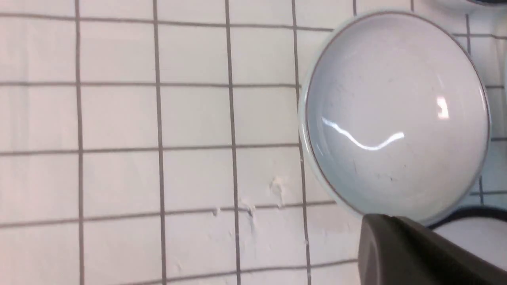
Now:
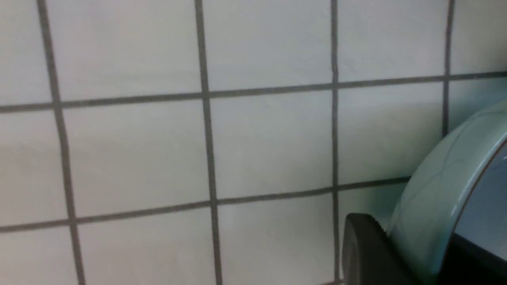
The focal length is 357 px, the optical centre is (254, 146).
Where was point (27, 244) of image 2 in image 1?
[130, 93]
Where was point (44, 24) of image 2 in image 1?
out of view
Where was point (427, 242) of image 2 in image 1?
on the gripper
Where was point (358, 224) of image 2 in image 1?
on the gripper
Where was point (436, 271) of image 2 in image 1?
on the gripper
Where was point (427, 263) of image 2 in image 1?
on the gripper
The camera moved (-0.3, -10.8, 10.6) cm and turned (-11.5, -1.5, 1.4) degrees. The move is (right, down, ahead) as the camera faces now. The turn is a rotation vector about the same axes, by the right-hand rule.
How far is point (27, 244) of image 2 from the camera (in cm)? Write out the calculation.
Match in image 1: (130, 93)
Lens distortion: small
Without the rotation = (130, 93) rotated by (11.5, 1.5, -1.4) degrees = (132, 20)
Shift in y = 20 - 244 = -224 px
Pixels from centre = 20 - 146 = -126 px
Depth = (focal length * move down - pixels from centre * move ahead) / shift = (357 * (-10.8) - (-126) * 10.6) / (-224) = (-3855.6 - (-1335.6)) / (-224) = -2520 / (-224) = 11.2 cm
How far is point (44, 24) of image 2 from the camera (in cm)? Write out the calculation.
Match in image 1: out of view, so can't triangulate
Depth ~ 10.3 cm
